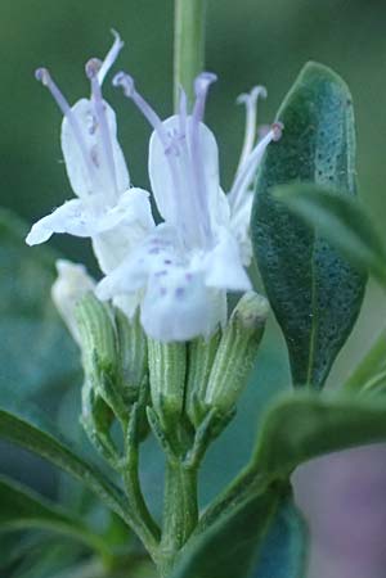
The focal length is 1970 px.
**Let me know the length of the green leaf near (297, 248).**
1.0 cm.

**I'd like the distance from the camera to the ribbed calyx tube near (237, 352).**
The ribbed calyx tube near (237, 352) sits about 6.1 cm away.

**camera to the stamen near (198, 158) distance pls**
6.4 cm or so.

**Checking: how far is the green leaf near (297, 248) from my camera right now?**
Somewhere near 6.2 cm.

